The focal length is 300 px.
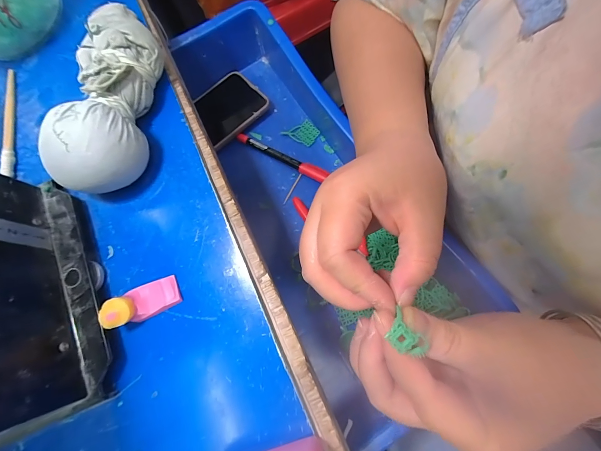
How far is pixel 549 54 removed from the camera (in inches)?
6.04

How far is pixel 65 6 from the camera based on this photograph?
0.913 ft

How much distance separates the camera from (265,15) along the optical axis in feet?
1.138

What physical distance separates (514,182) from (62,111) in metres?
0.289

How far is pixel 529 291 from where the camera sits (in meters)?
0.260

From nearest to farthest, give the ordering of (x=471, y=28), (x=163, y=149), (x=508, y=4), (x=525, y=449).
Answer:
(x=525, y=449) < (x=508, y=4) < (x=471, y=28) < (x=163, y=149)

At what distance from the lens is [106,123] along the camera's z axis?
19.0 cm

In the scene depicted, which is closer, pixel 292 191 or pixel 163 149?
pixel 163 149

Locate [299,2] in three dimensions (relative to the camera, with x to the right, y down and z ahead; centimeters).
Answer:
(-0.1, -43.6, 59.4)

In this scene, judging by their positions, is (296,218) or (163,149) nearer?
(163,149)

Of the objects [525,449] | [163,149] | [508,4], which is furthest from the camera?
[163,149]

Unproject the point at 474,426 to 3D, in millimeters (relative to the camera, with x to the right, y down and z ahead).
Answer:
(78, 90, 136)

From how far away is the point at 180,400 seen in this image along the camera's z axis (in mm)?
192

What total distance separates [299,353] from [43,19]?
34.5cm

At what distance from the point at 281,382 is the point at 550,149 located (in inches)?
8.13

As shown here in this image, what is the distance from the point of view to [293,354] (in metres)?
0.191

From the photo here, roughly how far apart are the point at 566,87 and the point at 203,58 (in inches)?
13.69

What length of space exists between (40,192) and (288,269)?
22.1 centimetres

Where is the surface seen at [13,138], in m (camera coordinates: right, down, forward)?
(-0.234, -0.071, 0.248)

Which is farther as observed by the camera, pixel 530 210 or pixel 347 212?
pixel 530 210

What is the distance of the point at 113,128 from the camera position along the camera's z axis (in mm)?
192

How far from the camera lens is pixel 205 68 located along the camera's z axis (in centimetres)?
37.3

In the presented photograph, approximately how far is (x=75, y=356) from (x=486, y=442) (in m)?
0.226
